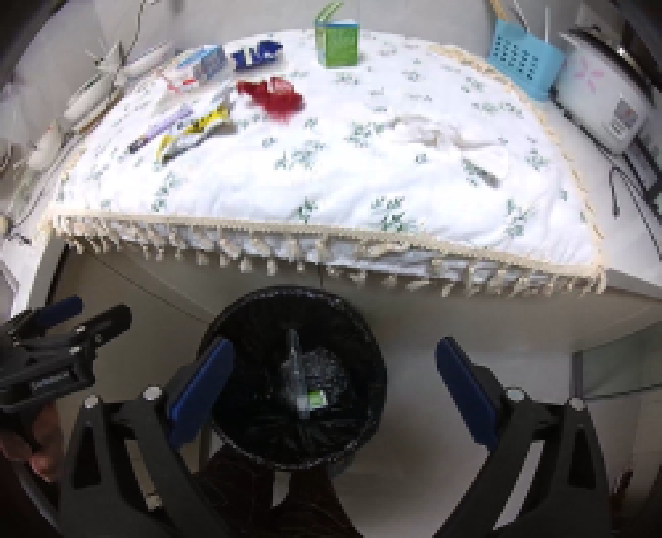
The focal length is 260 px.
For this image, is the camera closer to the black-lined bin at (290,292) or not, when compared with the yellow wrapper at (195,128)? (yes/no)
No
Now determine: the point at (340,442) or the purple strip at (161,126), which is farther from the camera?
point at (340,442)
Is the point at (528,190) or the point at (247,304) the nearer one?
point at (528,190)
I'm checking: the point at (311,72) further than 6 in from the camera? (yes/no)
Yes
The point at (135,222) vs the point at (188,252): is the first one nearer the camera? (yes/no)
Yes
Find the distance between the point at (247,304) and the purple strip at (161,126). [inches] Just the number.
11.7
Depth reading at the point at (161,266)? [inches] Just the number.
17.1
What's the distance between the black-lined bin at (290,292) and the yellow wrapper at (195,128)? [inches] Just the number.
10.2
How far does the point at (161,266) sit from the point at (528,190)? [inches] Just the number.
23.6
